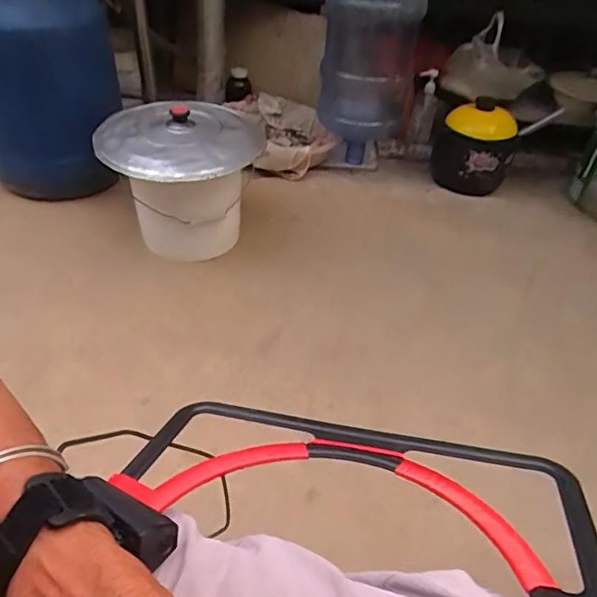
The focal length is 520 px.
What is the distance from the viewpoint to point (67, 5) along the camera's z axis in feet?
3.727

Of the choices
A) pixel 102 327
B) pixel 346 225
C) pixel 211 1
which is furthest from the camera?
pixel 211 1

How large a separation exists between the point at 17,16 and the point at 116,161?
0.414 metres

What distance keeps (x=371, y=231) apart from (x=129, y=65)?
99.8 centimetres

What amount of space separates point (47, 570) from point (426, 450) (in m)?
0.282

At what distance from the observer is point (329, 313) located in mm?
1197

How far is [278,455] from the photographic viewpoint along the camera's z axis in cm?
41.2

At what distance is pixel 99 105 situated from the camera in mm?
1306

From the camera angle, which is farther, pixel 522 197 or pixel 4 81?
pixel 522 197

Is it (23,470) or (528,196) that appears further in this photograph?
(528,196)

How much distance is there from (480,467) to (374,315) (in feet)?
2.578

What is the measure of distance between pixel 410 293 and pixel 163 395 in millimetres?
620

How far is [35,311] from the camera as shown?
3.763 ft

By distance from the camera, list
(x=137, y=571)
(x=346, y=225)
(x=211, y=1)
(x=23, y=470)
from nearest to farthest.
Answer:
(x=137, y=571) < (x=23, y=470) < (x=346, y=225) < (x=211, y=1)

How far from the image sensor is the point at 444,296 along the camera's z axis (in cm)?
130.3

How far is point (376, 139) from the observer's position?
1.691 meters

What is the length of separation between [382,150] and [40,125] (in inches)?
42.00

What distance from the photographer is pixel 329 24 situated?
1619 mm

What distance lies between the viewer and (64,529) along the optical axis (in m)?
0.257

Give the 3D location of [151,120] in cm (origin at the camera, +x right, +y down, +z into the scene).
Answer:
(-32.5, -39.4, 114.9)

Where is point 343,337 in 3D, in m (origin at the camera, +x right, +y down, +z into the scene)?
(0.096, 0.085, 1.116)

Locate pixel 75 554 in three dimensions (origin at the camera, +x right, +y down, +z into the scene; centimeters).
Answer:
(-10.7, 12.3, 24.9)

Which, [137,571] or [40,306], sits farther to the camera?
[40,306]
